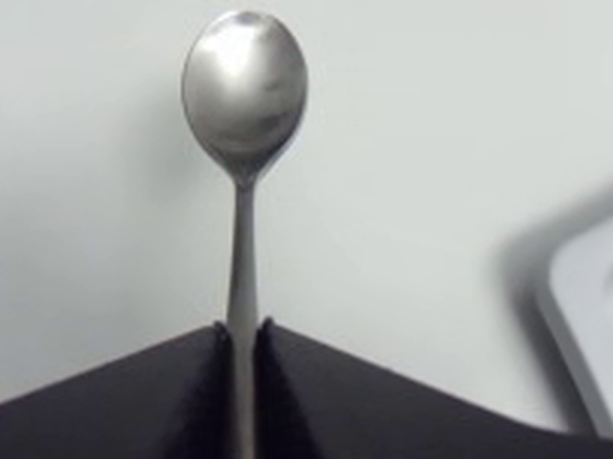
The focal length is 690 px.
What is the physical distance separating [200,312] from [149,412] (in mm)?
152

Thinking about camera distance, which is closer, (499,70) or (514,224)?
(514,224)

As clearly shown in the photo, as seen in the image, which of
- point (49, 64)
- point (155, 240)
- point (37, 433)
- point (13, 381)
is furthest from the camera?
point (49, 64)

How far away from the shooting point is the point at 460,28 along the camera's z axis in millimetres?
261

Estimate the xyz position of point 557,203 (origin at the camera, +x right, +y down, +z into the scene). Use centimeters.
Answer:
(8.9, -0.8, 23.2)

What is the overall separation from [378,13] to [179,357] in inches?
8.23

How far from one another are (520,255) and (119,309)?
0.133m

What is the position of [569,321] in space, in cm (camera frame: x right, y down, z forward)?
(7.4, 2.7, 18.3)

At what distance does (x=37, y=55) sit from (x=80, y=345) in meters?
0.121

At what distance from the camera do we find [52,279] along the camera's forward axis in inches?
8.57

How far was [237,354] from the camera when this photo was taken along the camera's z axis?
0.356ft

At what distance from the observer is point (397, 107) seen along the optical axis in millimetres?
246

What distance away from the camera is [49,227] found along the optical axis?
225 mm

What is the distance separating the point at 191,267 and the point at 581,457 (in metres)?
0.184

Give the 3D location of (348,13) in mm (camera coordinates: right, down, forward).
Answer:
(18, -85, 263)

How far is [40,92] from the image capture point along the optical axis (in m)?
0.246

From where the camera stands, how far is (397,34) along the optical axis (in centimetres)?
25.9

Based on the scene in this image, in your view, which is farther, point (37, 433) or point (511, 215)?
point (511, 215)

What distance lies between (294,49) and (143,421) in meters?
0.108

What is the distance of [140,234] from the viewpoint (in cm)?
22.5

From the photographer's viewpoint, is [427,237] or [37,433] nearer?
[37,433]

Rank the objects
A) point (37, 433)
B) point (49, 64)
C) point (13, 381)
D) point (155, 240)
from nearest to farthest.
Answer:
point (37, 433) → point (13, 381) → point (155, 240) → point (49, 64)

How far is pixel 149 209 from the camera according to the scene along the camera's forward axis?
228 mm
